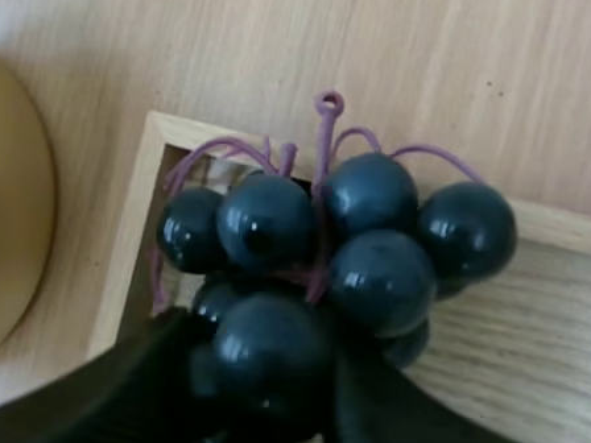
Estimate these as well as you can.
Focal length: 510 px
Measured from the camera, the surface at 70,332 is 184 millimeters away.
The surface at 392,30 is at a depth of 148 millimeters.
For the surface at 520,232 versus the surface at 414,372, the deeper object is the surface at 414,372.
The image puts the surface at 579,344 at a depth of 125 millimeters.
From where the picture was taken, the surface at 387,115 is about 148 millimeters away.
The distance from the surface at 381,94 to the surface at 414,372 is 79 millimeters.
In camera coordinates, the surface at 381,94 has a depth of 149 millimeters.
